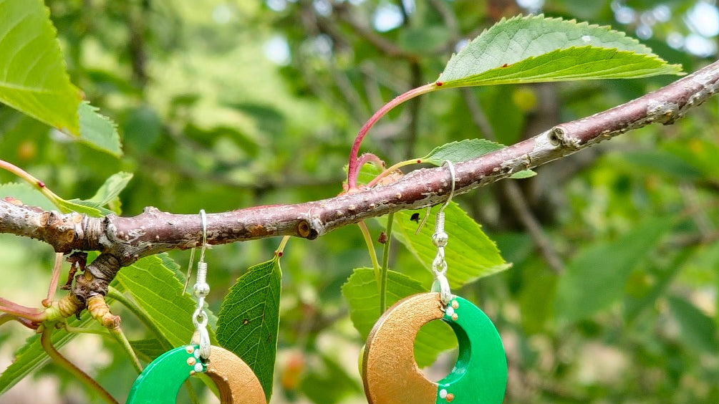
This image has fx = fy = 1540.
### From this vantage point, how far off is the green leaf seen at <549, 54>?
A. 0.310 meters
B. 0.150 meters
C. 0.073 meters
A

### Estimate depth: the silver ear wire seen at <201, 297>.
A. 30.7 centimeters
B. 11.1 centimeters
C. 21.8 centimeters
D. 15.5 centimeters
A

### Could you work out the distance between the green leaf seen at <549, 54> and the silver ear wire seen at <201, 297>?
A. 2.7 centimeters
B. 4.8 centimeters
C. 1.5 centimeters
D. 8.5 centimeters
D

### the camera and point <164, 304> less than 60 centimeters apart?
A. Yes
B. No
A

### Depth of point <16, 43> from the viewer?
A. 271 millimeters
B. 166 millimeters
A

